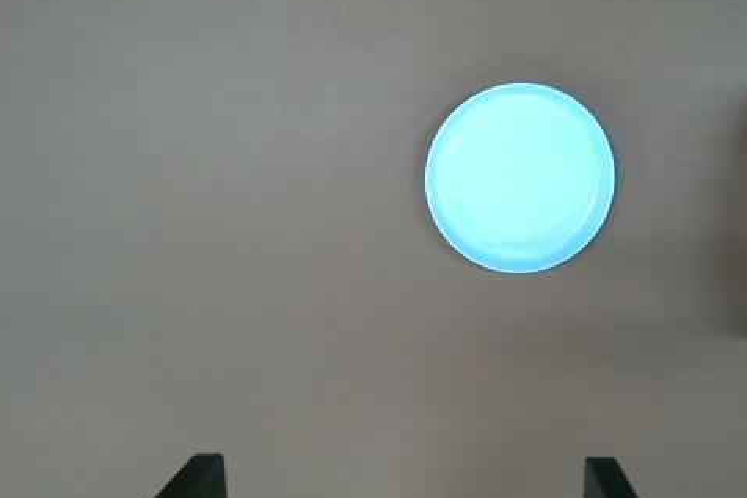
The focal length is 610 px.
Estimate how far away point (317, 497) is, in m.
0.681
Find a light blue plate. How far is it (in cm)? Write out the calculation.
Position in the image: (520, 176)
Edges: (426, 178), (614, 178)
Size in the image = 614 − 426 = 188 px
Real size ≈ 18.5 cm
Depth = focal length × real size ÷ size in the image = 610 × 18.5 ÷ 188 = 60.0 cm
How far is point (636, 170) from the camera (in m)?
0.612
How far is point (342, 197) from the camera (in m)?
0.628
